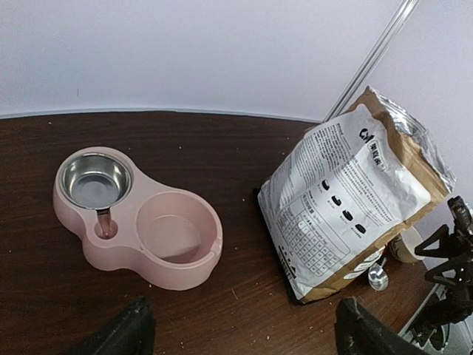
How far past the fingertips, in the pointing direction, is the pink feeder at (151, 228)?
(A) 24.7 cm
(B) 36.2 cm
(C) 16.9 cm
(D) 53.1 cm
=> (A) 24.7 cm
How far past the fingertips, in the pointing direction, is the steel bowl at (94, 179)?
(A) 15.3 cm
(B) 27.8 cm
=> (B) 27.8 cm
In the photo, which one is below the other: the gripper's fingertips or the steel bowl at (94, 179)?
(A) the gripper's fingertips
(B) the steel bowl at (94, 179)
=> (A) the gripper's fingertips
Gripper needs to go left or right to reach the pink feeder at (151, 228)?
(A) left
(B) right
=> (A) left
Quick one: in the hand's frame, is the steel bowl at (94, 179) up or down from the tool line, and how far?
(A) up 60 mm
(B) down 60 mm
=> (B) down 60 mm
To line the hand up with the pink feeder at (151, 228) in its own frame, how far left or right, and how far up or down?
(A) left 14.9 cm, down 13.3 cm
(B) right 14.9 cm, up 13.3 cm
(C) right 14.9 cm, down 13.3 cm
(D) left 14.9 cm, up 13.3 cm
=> (A) left 14.9 cm, down 13.3 cm
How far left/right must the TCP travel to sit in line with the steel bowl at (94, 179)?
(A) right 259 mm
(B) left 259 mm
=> (B) left 259 mm
